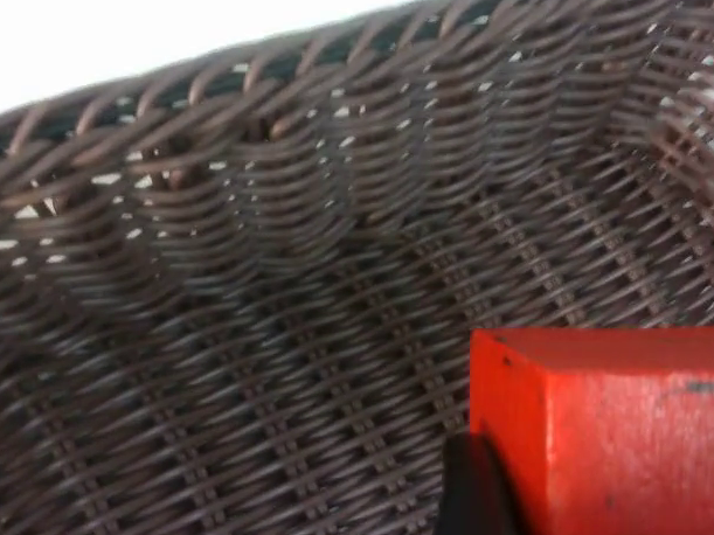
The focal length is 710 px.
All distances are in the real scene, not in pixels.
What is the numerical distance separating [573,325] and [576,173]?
49mm

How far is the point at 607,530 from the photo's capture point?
84mm

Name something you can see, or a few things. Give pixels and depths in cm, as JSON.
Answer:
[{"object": "red cube", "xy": [615, 447], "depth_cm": 8.4}, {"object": "woven basket floor", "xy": [240, 377], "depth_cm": 18.6}]

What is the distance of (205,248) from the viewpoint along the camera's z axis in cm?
18.0

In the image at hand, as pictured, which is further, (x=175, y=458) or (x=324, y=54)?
(x=175, y=458)

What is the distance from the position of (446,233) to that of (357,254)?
2.8cm

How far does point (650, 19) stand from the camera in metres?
0.19

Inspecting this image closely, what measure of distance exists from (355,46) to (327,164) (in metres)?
0.03

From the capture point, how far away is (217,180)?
0.530 feet

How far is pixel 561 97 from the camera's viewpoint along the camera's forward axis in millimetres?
202

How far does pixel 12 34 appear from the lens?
0.705 ft

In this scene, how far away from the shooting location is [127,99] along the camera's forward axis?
14.3 cm

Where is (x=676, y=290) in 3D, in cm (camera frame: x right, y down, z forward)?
(9.6, 0.7, 21.7)

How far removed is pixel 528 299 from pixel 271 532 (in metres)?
0.10

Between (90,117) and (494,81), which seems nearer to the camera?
(90,117)

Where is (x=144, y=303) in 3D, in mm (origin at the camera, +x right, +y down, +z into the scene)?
(-54, 9, 184)

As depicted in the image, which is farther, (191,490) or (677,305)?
(677,305)

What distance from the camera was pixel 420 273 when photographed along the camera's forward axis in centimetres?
20.4
